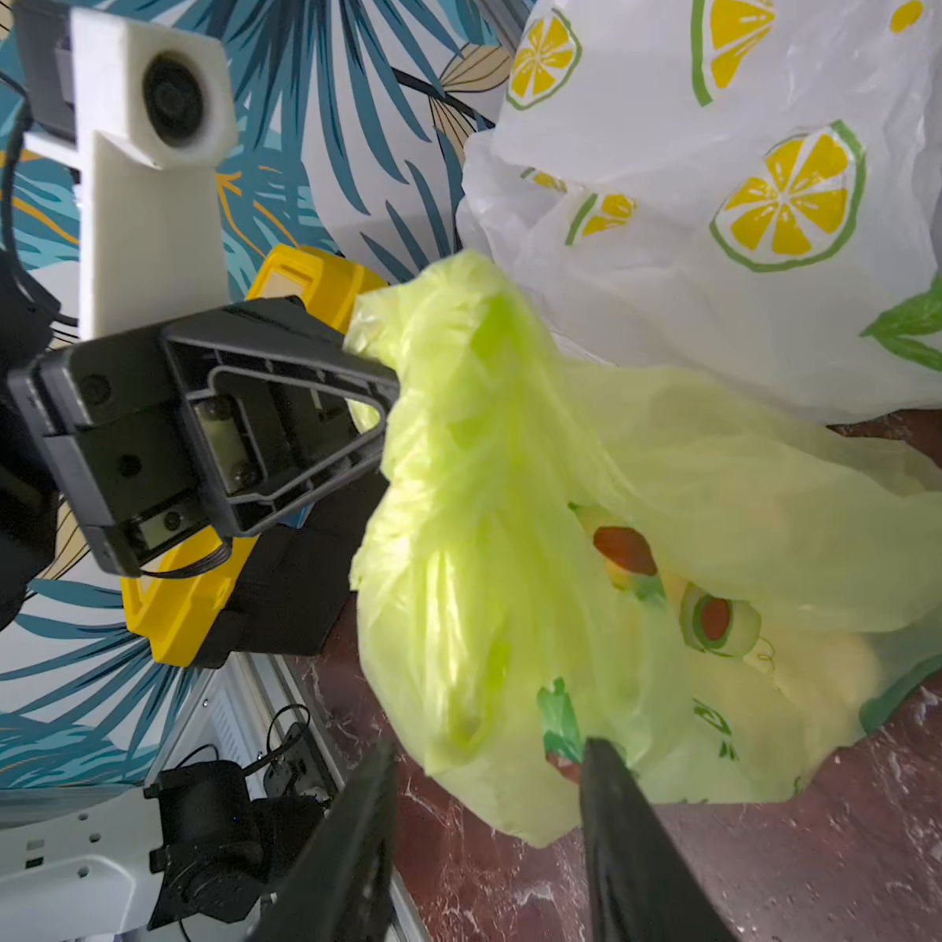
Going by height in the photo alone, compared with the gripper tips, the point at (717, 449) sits higher.
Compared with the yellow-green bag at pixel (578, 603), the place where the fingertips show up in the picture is lower.
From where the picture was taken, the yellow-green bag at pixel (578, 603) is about 4.8 in away.
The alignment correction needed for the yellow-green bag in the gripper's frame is 0.8 in to the right and 0.3 in up.
